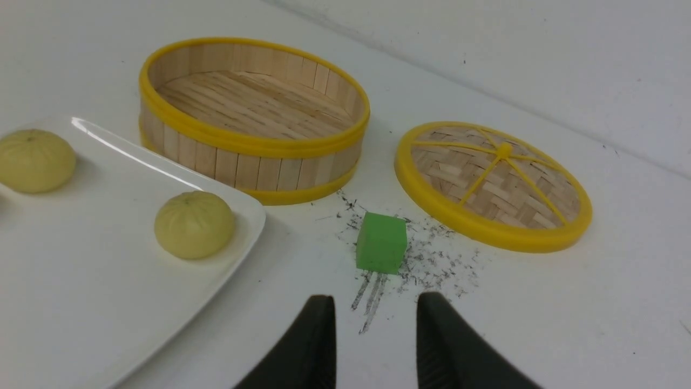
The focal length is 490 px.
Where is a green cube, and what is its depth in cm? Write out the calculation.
Pixel: (382, 242)
Endpoints: (376, 272), (387, 215)
Size in the image = sqrt((387 - 376)**2 + (272 - 215)**2) = 58 px
Physical size ~ 4.8 cm
Distance from the camera = focal length * physical size / size in the image = 490 * 4.8 / 58 = 40.6 cm
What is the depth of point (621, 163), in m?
0.678
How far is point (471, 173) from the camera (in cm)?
50.7
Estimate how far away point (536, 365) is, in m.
0.363
